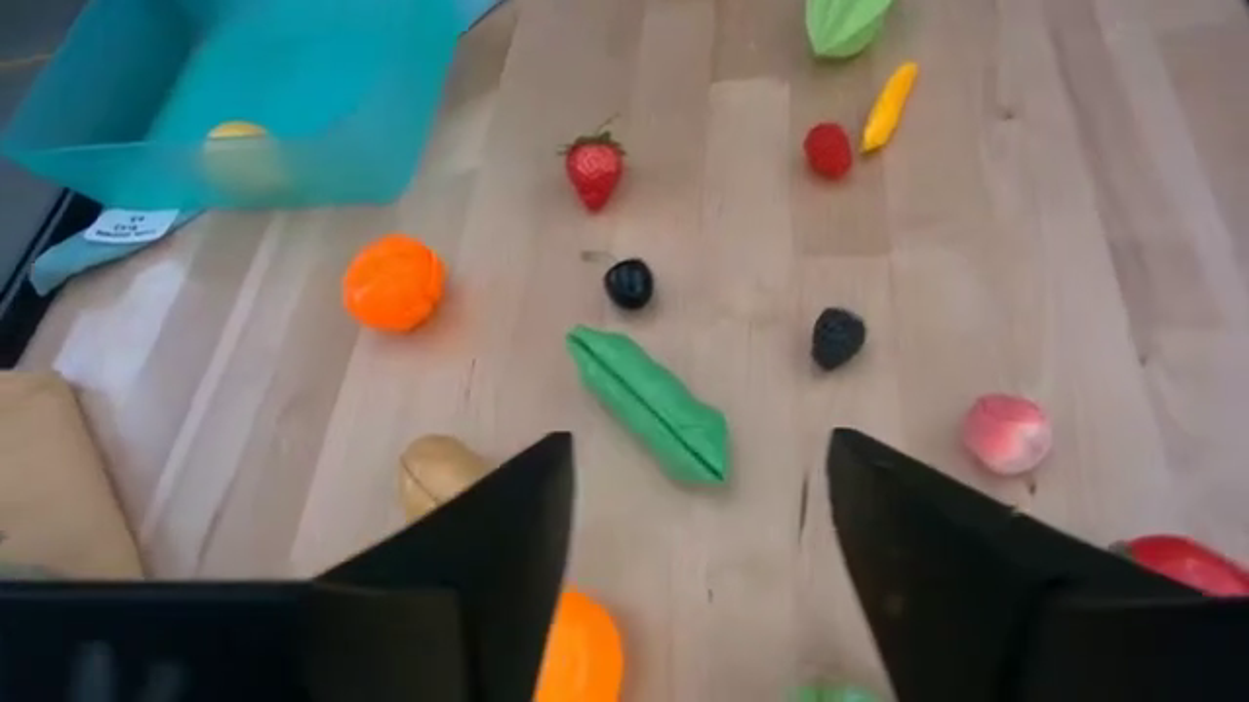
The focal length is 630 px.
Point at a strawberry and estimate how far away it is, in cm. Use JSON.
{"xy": [594, 166], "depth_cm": 33.2}
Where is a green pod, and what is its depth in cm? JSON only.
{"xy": [650, 406], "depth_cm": 26.3}
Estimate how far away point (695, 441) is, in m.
0.252
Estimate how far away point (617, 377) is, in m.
0.271
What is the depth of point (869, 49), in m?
0.363
